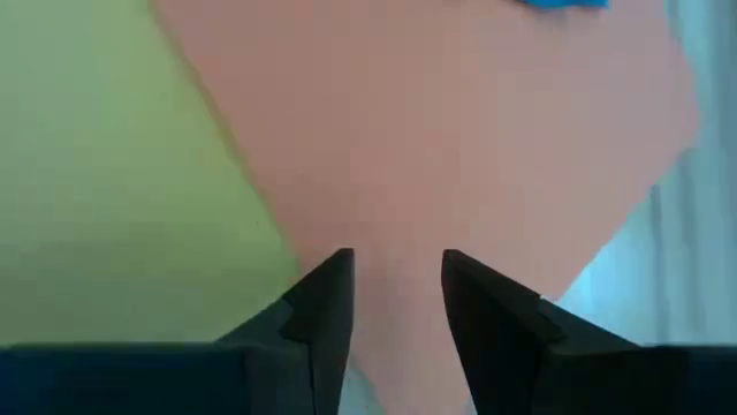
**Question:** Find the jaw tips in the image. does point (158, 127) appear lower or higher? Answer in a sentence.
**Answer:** Point (158, 127) is higher in the image.

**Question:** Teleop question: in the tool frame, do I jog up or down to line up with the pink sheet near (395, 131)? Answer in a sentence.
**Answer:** To aim directly at the pink sheet near (395, 131), the end effector must shift, in its own frame, up.

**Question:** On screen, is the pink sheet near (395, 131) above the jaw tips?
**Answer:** Yes.

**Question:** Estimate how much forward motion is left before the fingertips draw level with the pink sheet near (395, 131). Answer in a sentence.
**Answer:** The gripper's remaining advance to be level with the pink sheet near (395, 131) is 1.5 inches.

